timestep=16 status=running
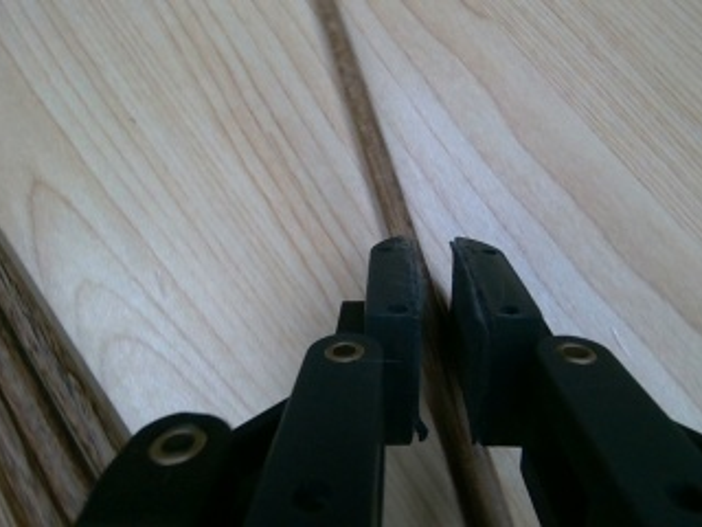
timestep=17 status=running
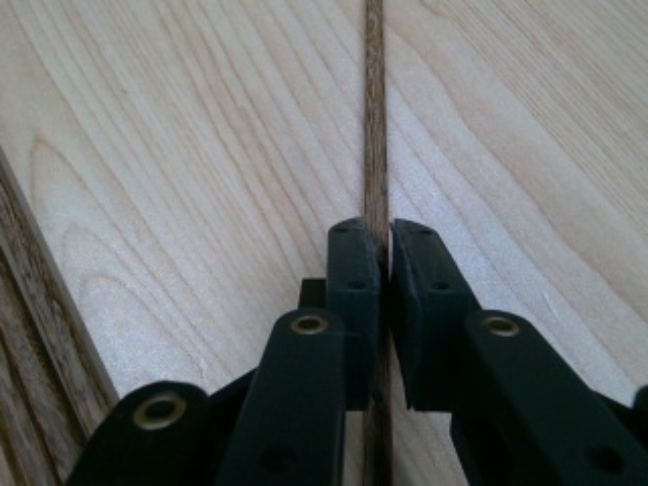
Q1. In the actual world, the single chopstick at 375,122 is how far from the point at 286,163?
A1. 2.9 centimeters.

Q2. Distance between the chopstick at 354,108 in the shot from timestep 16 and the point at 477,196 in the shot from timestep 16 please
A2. 4.1 centimeters.

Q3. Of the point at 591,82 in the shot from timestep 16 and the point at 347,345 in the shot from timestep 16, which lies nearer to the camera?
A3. The point at 347,345 in the shot from timestep 16.

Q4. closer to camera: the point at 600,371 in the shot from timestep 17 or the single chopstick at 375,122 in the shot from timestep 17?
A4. The point at 600,371 in the shot from timestep 17.

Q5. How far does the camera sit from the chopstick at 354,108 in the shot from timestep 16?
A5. 13.0 centimeters.

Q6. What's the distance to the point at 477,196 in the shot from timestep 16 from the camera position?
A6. 12.0 centimeters.

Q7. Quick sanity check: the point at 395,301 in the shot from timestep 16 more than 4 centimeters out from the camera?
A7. Yes.

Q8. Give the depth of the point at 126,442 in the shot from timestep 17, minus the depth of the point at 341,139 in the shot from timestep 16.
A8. -7.4 centimeters.

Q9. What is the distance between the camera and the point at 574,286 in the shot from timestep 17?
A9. 11.1 centimeters.

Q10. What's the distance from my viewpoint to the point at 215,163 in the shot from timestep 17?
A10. 12.6 centimeters.

